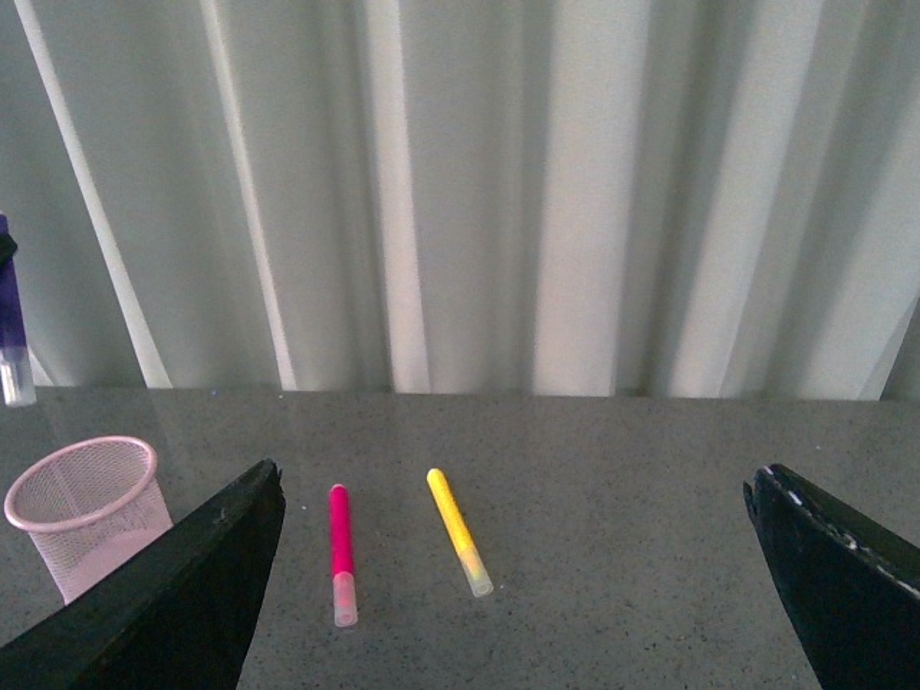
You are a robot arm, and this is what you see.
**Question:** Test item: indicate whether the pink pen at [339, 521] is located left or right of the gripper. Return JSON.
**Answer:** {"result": "left"}

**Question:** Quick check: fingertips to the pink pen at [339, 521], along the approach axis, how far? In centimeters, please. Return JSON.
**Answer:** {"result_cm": 26.0}

